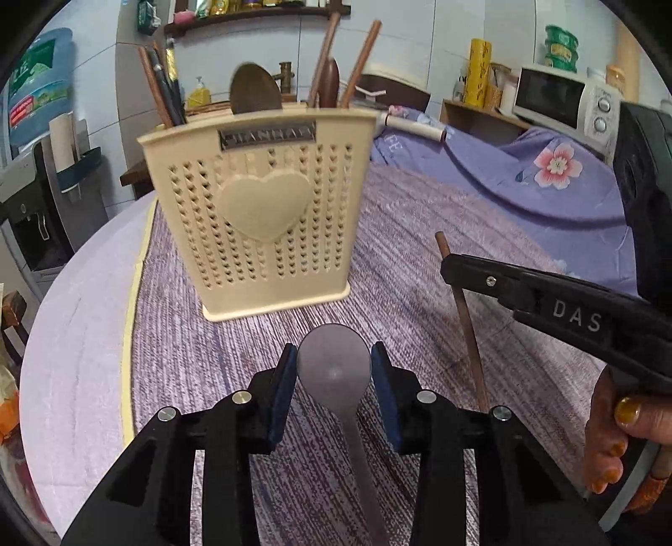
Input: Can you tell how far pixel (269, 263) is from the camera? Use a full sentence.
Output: From where the picture was taken, pixel (269, 263) is about 17.9 centimetres away.
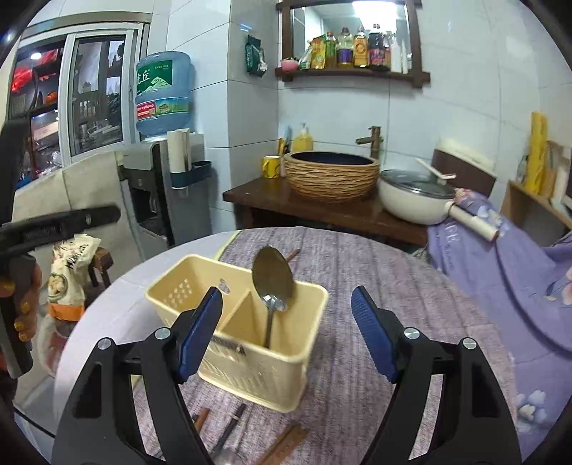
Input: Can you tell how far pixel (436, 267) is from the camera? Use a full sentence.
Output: From where the picture was taken, pixel (436, 267) is about 52.7 centimetres away.
